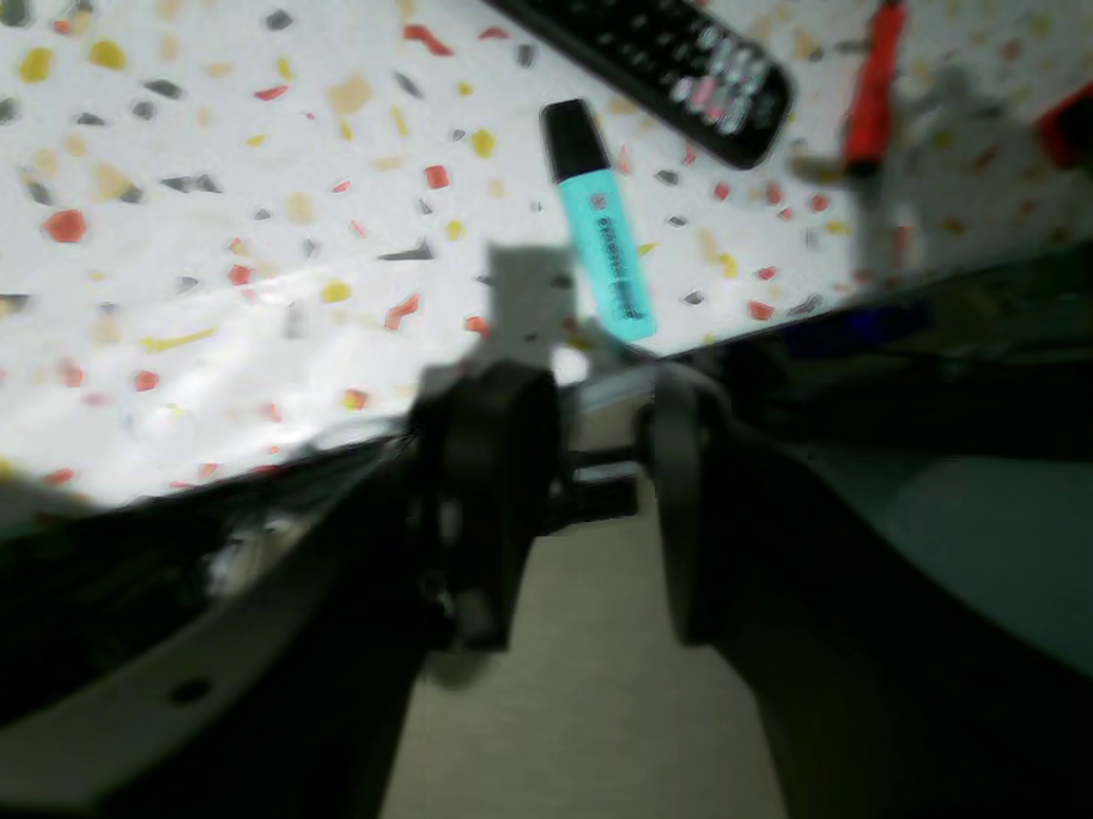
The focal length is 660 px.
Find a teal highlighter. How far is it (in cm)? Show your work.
Position in the image: (601, 226)
Edges: (565, 102), (632, 341)
Size in the image = sqrt((632 - 565)^2 + (341 - 102)^2) = 248 px
Physical size ≈ 10.6 cm
Distance from the camera = focal length * physical size / size in the image = 660 * 10.6 / 248 = 28.2 cm
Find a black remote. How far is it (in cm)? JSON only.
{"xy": [673, 59], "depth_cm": 28.5}
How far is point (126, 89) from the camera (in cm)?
24.1
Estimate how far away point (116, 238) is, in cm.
24.2
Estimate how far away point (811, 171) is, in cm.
31.1
